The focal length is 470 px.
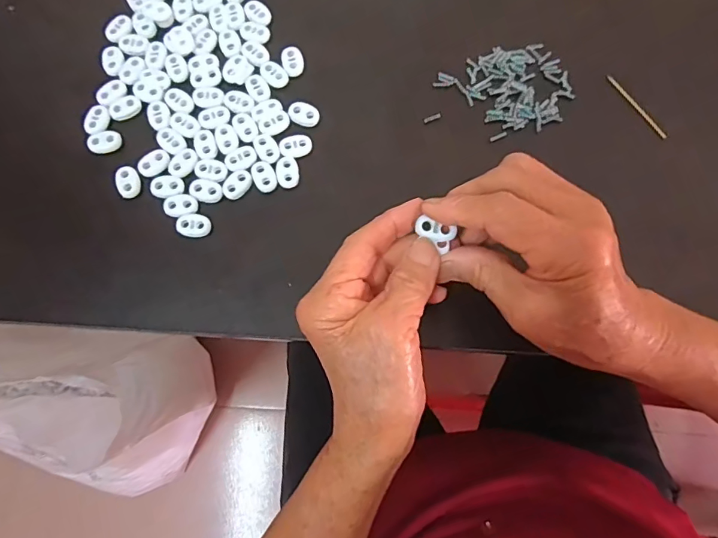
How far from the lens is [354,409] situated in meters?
0.227

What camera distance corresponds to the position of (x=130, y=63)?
13.48 inches

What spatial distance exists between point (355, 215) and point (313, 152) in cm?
5.4

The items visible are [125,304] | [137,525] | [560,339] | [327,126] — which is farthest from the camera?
[137,525]

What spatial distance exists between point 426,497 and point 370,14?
1.219ft

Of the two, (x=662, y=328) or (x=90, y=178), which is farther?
(x=90, y=178)

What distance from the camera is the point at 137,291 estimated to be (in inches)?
12.04

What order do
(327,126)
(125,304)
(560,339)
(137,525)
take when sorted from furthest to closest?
(137,525)
(327,126)
(125,304)
(560,339)

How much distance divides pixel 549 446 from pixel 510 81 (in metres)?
0.308

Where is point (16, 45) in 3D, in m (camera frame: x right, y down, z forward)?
(-0.263, -0.172, 0.356)

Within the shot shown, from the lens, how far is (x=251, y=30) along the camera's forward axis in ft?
1.151

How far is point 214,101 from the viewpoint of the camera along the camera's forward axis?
0.338 meters

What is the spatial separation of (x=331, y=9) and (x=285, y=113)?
96mm

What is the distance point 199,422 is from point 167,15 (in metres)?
0.757

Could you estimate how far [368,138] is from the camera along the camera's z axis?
1.100ft

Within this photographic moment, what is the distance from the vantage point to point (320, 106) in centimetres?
33.9

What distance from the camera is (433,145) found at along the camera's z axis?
1.099 ft

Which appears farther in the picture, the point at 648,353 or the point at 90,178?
the point at 90,178

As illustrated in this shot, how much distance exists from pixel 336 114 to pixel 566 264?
0.650 ft

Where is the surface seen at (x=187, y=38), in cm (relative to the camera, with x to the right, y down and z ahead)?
(-12.6, -16.9, 34.5)

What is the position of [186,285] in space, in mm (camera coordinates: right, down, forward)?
(-114, 11, 309)

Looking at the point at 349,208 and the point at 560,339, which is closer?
the point at 560,339

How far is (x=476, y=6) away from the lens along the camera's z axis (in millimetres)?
364
